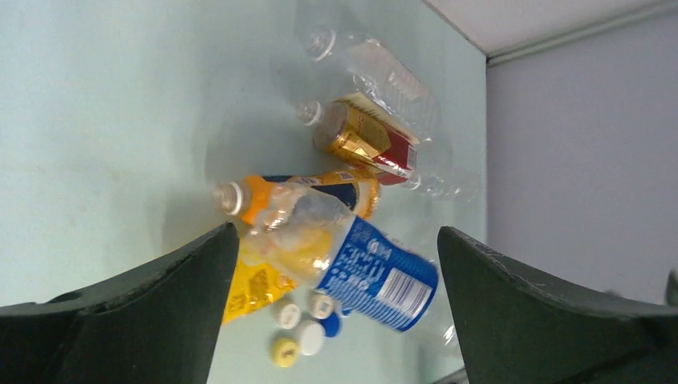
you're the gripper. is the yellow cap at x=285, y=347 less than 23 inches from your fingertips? Yes
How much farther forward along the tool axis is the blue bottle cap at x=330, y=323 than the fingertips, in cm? Approximately 6.9 centimeters
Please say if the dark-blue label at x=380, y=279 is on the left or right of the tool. Right
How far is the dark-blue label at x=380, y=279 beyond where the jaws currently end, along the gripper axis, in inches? Approximately 1.0 inches
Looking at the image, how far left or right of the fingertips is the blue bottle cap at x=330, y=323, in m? 0.011 meters left
